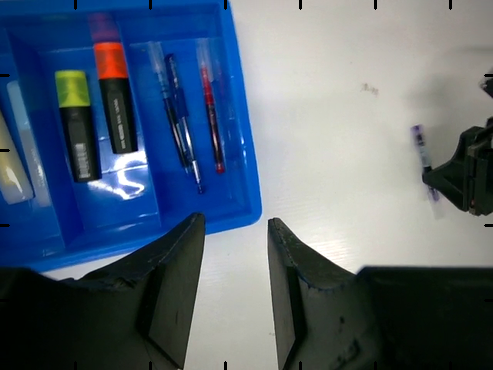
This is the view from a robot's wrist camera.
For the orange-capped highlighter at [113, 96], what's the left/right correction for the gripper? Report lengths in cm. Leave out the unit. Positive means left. 12.3
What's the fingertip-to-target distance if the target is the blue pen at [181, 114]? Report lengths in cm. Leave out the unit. 20.3
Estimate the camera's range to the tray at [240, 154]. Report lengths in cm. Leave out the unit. 26.9
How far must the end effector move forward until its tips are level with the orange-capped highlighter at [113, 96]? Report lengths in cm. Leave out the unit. 16.8
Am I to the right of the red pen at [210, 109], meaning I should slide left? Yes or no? yes
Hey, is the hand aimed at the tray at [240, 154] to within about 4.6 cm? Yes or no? no
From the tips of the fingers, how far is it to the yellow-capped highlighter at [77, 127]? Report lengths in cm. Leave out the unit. 21.8
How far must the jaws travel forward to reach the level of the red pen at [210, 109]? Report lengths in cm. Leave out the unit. 19.0
